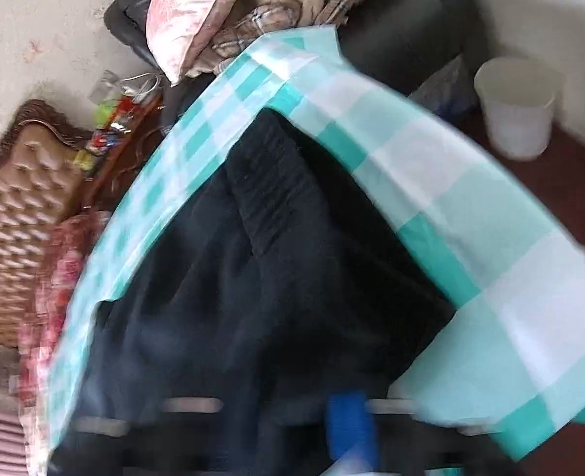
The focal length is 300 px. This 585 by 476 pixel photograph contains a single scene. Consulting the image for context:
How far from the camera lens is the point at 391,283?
0.133 m

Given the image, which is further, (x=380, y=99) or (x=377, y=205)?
(x=380, y=99)

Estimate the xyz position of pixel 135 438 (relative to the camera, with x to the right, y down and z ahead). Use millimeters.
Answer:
(-41, 50, 57)

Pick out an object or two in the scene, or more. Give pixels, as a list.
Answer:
- white bin (519, 105)
- pants (268, 293)

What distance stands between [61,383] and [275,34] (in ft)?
3.188

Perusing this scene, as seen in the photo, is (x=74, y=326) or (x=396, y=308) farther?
(x=74, y=326)

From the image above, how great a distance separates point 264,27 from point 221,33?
0.321 feet

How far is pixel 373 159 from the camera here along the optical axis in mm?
186

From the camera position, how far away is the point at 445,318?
12.1 cm

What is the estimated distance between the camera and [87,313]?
19.78 inches

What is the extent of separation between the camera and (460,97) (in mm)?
694

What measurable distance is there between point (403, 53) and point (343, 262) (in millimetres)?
648

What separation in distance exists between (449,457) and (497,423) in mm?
67

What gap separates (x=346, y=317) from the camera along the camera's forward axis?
0.128 m

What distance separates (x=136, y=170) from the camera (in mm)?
1072

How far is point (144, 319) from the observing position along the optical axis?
0.698ft

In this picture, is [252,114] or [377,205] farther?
[252,114]

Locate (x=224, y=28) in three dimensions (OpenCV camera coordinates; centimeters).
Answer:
(-15.1, -48.7, 56.0)
